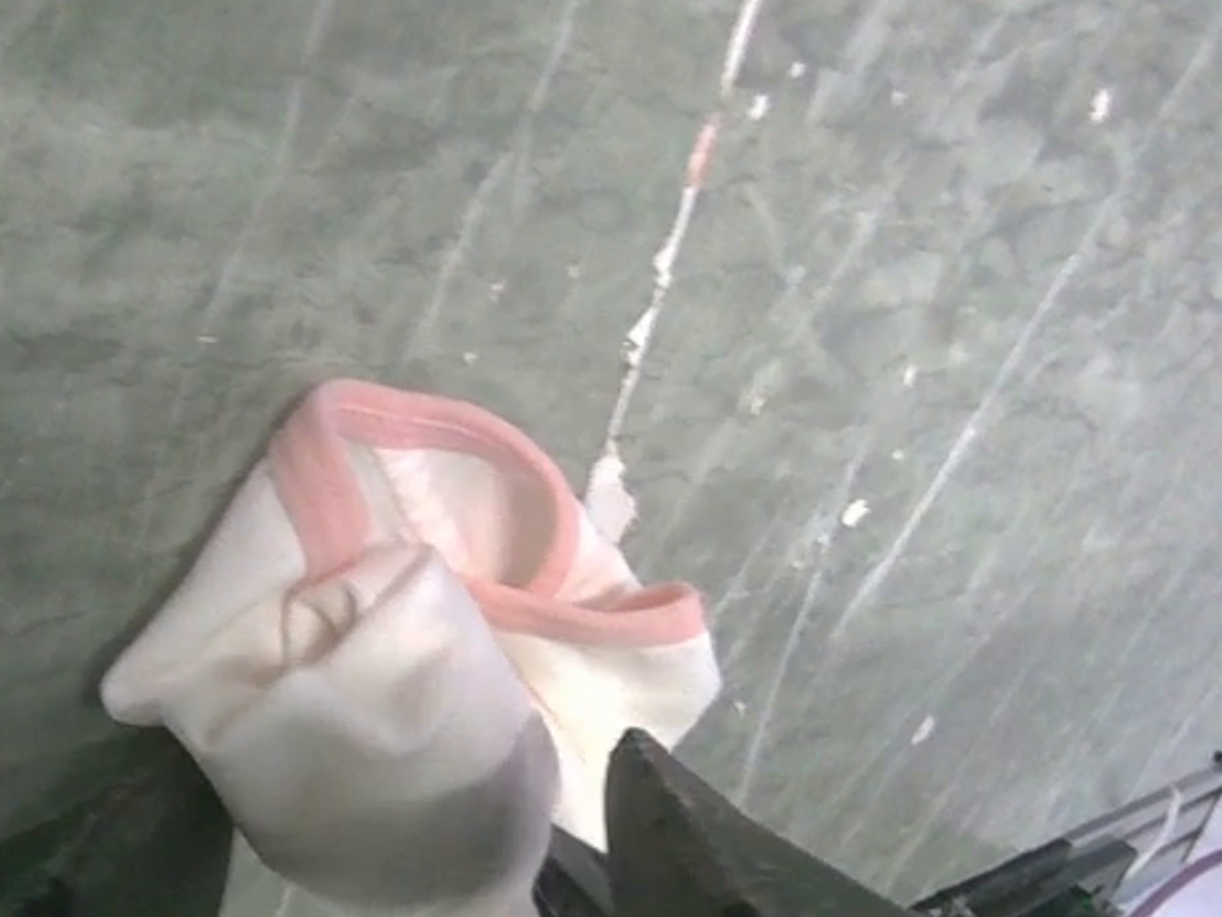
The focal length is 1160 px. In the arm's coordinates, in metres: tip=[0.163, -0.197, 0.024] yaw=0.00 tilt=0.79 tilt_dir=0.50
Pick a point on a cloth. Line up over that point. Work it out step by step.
Cloth: at (405, 653)
Where the gripper would land: (406, 743)
Error right in the picture ≈ -0.005 m
Error up in the picture ≈ 0.020 m
Picture right, in the arm's axes = (cos(yaw), sin(yaw)) = (cos(0.00), sin(0.00)) = (1.000, 0.000)
Picture up, in the arm's axes = (-sin(yaw), cos(yaw)) = (0.000, 1.000)
Move = error right × picture right + error up × picture up = -0.005 × (1.000, 0.000) + 0.020 × (0.000, 1.000) = (-0.005, 0.020) m
Goal = tip + move = (0.163, -0.197) + (-0.005, 0.020) = (0.158, -0.177) m
Length of the move = √((-0.005)² + 0.020²) = 0.021 m
Lined up to begin with (within 0.02 m)? 0.021 ≥ 0.02, so no
